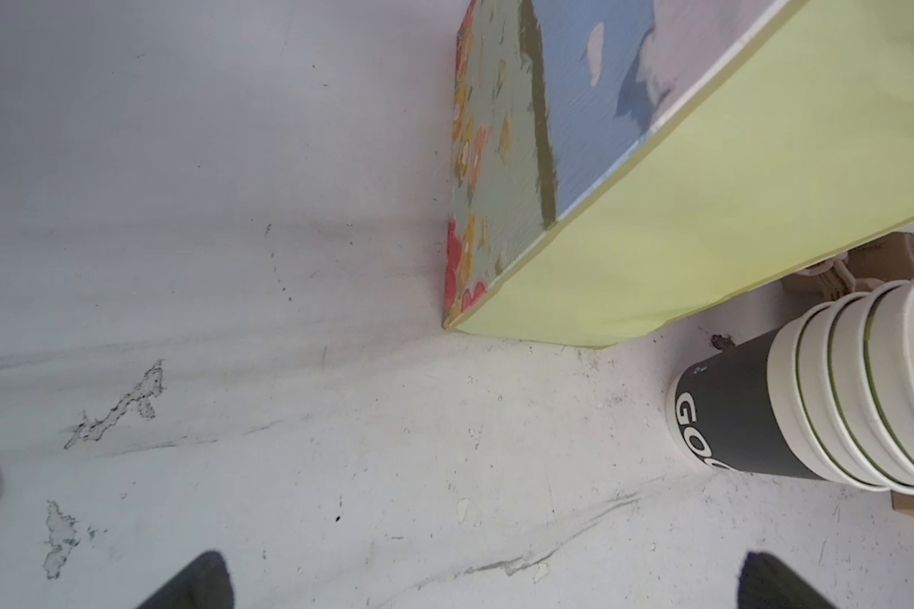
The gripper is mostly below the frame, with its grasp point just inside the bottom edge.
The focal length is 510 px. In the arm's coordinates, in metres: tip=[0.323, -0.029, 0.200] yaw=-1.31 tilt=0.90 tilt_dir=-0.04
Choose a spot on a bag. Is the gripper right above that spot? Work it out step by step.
Bag: at (799, 123)
Where the gripper would land: (355, 539)
Offset right in the image: about 0.071 m
Offset up in the image: about 0.096 m
Image right, in the arm's axes = (cos(yaw), sin(yaw)) = (cos(-1.31), sin(-1.31)) = (0.258, -0.966)
Image up, in the arm's axes = (-sin(yaw), cos(yaw)) = (0.966, 0.258)
Move = offset right * image right + offset up * image up = 0.071 * (0.258, -0.966) + 0.096 * (0.966, 0.258) = (0.111, -0.044) m
New position = tip + move = (0.323, -0.029) + (0.111, -0.044) = (0.434, -0.073) m
Length of the move = sqrt(0.111^2 + (-0.044)^2) = 0.119 m
Lined up (within 0.02 m)? 0.119 >= 0.02, so no
